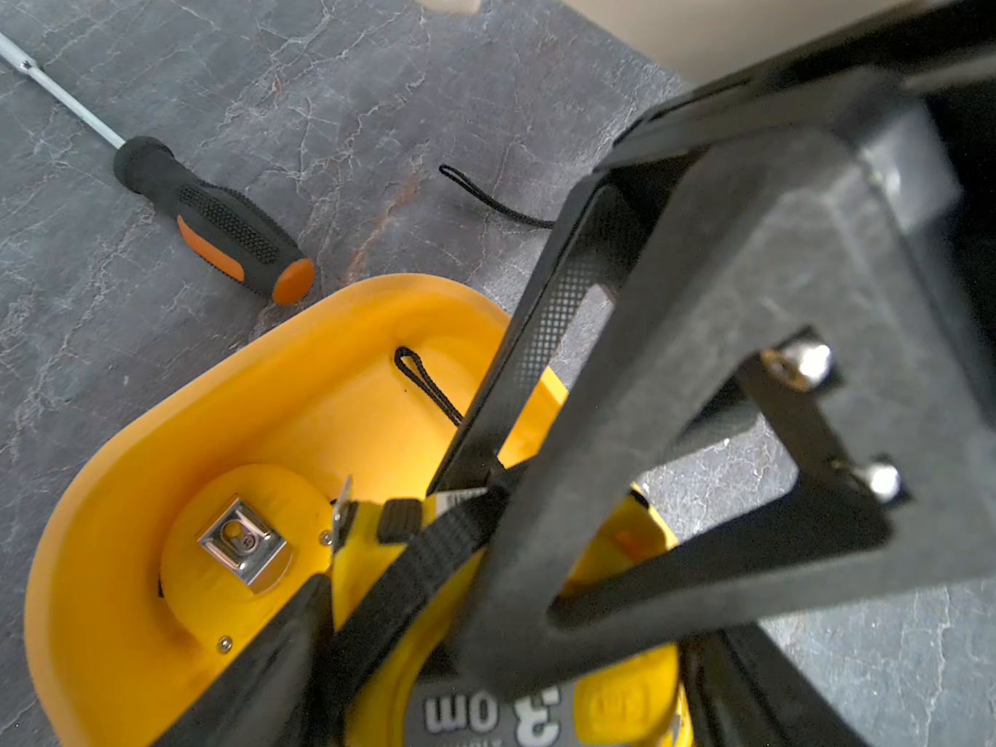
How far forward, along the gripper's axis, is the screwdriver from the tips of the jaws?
The screwdriver: 136 mm.

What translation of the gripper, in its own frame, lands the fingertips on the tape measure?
To get to the tape measure: 17 mm right, 4 mm down and 18 mm back.

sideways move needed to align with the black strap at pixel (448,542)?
9 mm left.

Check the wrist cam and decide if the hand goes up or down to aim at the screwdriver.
That's a move up.

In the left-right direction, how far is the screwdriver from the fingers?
From here, 113 mm left.

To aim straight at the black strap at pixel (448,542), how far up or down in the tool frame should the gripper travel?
About 24 mm up.

